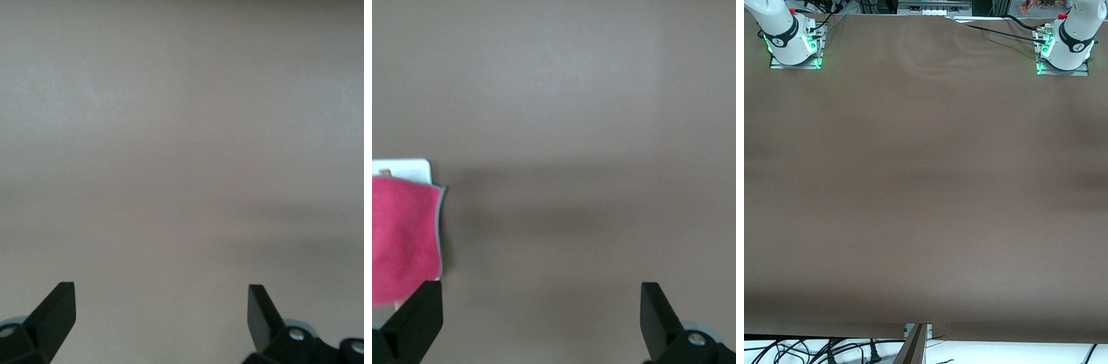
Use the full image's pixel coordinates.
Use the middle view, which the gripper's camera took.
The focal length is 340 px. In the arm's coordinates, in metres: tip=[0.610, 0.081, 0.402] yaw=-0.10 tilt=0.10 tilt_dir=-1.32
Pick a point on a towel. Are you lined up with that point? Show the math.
Towel: at (386, 242)
Spot straight below the gripper: (550, 154)
Error right in the image ≈ -0.231 m
Error up in the image ≈ -0.100 m
Image right, in the arm's axes = (cos(yaw), sin(yaw)) = (cos(-0.10), sin(-0.10)) = (0.995, -0.100)
Image up, in the arm's axes = (-sin(yaw), cos(yaw)) = (0.100, 0.995)
Move = error right × image right + error up × image up = -0.231 × (0.995, -0.100) + (-0.100) × (0.100, 0.995) = (-0.240, -0.076) m
New position = tip + move = (0.610, 0.081) + (-0.240, -0.076) = (0.370, 0.005) m
Distance to move = √((-0.240)² + (-0.076)²) = 0.252 m
Lined up (within 0.02 m)? 0.252 ≥ 0.02, so no
